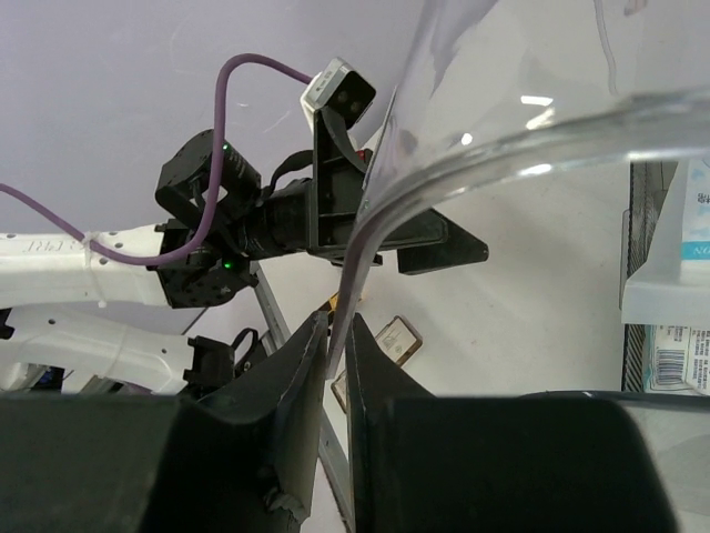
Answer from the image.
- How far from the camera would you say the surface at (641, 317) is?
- 24.1 centimeters or so.
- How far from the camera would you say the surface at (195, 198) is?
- 33.0 centimeters or so.
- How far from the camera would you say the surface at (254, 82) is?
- 69.7 centimeters or so.
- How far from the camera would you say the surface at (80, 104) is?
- 61.4 centimeters or so.
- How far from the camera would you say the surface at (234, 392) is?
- 8.0 centimeters or so.
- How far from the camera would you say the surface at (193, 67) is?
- 65.0 centimeters or so.
